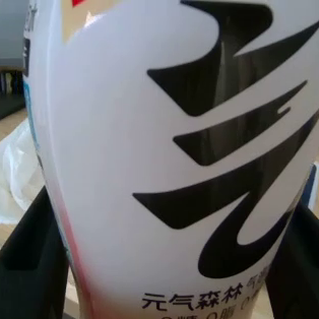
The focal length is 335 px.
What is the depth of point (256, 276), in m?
0.083
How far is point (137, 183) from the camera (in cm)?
6.4
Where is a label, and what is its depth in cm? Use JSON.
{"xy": [200, 174], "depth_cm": 6.3}
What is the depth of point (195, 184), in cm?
6.4
